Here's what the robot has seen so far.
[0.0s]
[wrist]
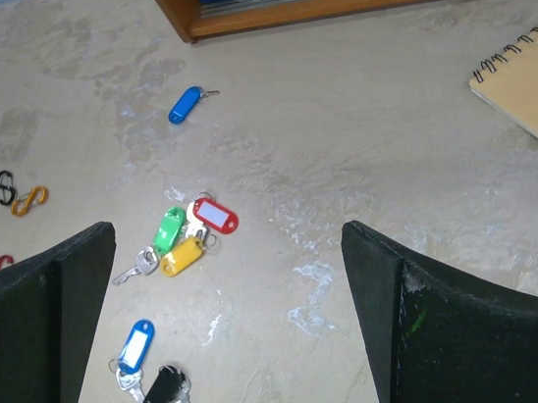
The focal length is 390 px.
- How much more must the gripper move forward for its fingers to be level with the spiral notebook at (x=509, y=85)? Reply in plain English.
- In the gripper's forward direction, the gap from the tips to the spiral notebook at (x=509, y=85) measures 17.5 centimeters.
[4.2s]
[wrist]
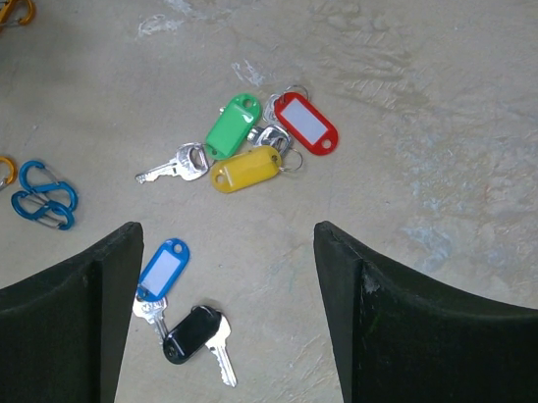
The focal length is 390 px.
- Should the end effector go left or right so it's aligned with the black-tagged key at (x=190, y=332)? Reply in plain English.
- The black-tagged key at (x=190, y=332) lies to the gripper's left.
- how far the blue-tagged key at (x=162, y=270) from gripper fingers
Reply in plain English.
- Distance from the fingertips to the blue-tagged key at (x=162, y=270): 13.2 centimeters.
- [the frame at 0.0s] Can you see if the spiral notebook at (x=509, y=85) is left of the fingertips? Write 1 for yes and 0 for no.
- 0
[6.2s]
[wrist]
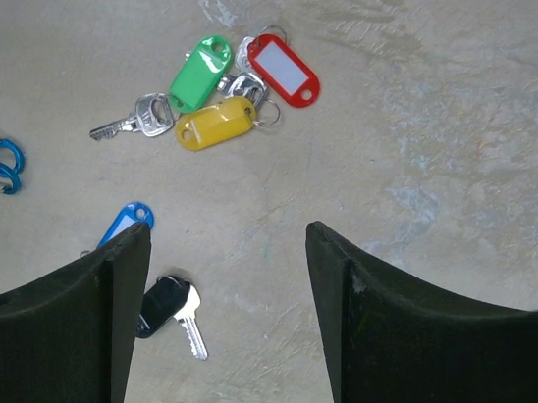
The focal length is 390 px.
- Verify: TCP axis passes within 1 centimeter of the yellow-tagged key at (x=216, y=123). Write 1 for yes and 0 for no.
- 0
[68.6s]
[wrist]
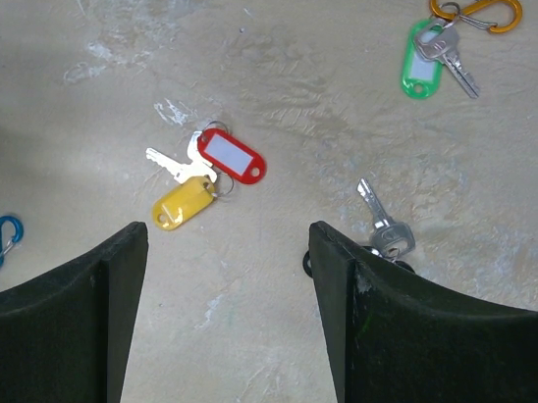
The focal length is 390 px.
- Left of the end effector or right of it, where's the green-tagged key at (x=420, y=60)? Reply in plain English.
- Compared with the jaws, the green-tagged key at (x=420, y=60) is off to the right.
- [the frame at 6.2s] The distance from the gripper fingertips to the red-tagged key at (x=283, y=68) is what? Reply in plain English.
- The gap between the jaw tips and the red-tagged key at (x=283, y=68) is about 11.4 centimeters.
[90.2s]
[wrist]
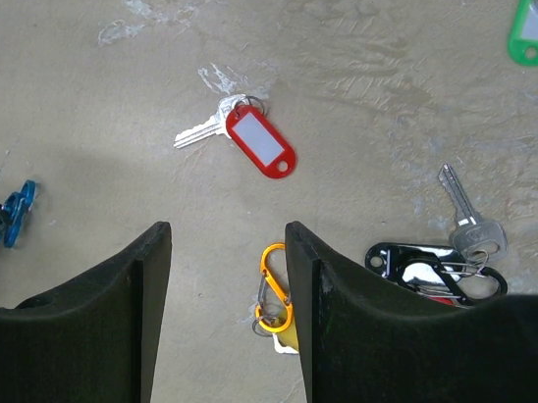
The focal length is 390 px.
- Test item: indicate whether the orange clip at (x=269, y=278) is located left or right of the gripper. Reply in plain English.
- To bring the tool in line with the orange clip at (x=269, y=278), nudge it right.
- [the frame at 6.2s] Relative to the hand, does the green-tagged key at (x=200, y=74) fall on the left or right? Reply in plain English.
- To center on the green-tagged key at (x=200, y=74), the arm must translate left.
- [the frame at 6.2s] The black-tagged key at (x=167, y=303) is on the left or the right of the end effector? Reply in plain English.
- Aligning the TCP with the black-tagged key at (x=167, y=303) requires a shift to the left.
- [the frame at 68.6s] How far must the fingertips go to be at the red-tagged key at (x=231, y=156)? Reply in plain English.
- Straight-line range from the fingertips to the red-tagged key at (x=231, y=156): 10.9 centimeters.
